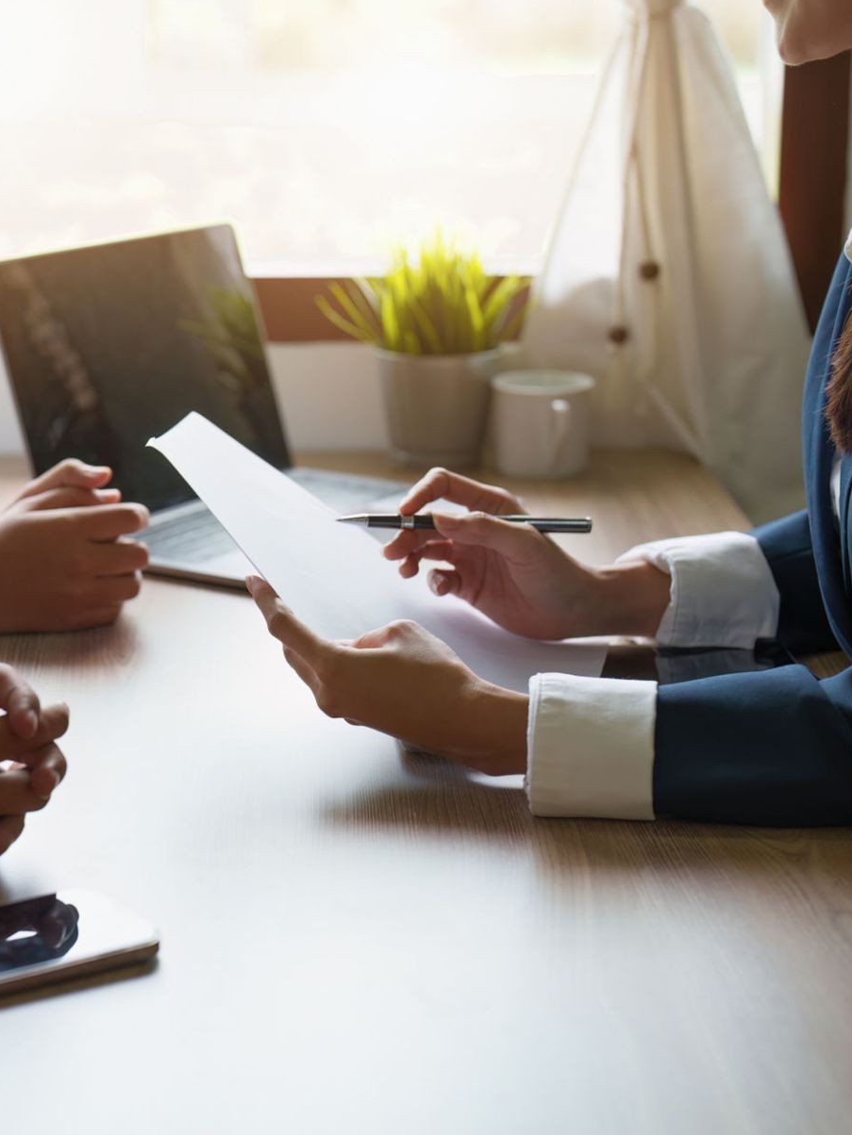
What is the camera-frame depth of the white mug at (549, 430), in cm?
176.2
